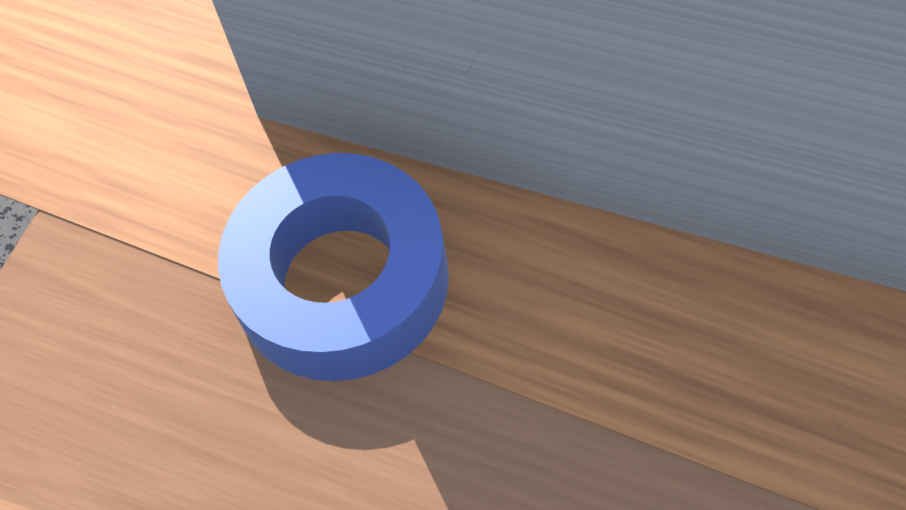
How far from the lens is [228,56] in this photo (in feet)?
1.196

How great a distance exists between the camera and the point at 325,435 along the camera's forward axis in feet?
0.993

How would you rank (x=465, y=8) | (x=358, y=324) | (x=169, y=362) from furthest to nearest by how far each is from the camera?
(x=169, y=362)
(x=358, y=324)
(x=465, y=8)

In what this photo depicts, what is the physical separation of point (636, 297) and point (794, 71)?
0.278 ft

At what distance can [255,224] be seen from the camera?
312 millimetres

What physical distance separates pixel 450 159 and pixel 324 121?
39mm

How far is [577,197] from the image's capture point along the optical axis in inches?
12.84

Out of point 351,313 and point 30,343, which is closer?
point 351,313

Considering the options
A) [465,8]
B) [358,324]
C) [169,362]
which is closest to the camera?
[465,8]

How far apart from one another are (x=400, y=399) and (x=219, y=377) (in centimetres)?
5.0

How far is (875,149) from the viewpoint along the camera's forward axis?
0.860 ft

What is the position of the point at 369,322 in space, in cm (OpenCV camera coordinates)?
(-2.1, 1.7, 29.5)

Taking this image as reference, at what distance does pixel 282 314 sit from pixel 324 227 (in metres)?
0.038

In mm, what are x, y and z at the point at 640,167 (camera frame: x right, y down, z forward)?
(49, -23, 302)

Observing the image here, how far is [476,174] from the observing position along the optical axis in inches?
13.20

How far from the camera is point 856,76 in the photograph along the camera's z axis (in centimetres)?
24.4

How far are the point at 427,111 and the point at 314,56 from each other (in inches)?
1.32

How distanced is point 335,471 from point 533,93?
0.354 feet

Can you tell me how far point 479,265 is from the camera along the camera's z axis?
1.056ft

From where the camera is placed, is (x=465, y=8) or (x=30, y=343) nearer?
(x=465, y=8)

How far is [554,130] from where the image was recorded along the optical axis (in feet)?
0.989

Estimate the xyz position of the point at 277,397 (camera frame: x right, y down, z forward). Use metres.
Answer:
(-0.046, 0.038, 0.309)

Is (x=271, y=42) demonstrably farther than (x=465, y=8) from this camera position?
Yes
